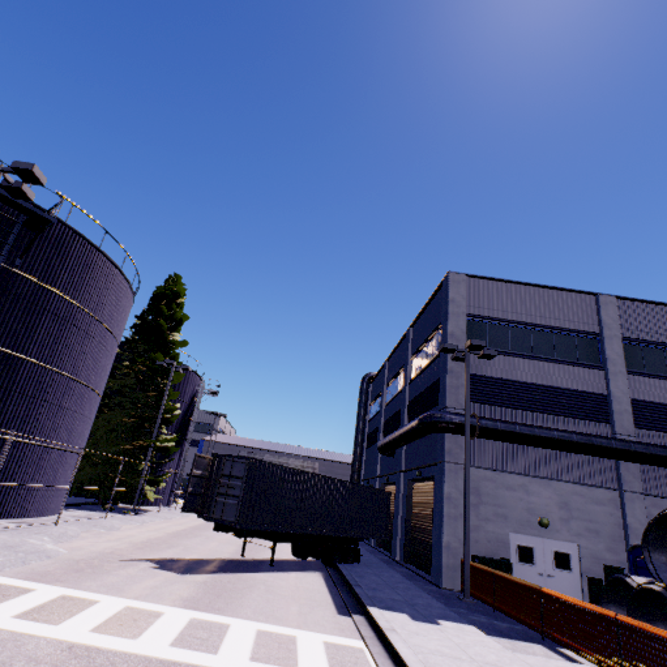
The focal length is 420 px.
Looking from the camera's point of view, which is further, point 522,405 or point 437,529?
point 522,405

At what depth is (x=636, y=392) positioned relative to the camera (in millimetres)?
22082

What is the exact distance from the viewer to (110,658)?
240 inches

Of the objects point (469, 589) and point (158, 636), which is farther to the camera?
point (469, 589)

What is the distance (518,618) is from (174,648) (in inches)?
431

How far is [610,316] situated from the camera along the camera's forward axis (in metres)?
23.3

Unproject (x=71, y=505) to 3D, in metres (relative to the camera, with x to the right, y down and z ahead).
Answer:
(-15.79, 10.37, 23.93)

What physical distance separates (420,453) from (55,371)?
19.0 metres

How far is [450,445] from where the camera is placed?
65.3ft

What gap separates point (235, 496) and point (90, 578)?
5.44 meters

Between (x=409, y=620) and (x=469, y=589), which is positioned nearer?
(x=409, y=620)

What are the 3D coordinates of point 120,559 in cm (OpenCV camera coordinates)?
(-682, 722, 1288)

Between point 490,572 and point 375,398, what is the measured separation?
26.6m

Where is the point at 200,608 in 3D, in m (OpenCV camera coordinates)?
(-3.06, 6.29, 9.36)

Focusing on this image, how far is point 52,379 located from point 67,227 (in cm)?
679

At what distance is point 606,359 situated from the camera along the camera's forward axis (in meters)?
22.4

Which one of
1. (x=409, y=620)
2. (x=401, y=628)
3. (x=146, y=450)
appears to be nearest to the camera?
(x=401, y=628)

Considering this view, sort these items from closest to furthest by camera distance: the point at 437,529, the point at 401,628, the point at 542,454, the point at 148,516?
the point at 401,628 < the point at 437,529 < the point at 542,454 < the point at 148,516

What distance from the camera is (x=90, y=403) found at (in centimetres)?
2067

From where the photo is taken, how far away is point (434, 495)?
20863 millimetres

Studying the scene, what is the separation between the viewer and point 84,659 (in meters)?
5.89

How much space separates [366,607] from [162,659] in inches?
255

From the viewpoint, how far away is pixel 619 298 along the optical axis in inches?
940
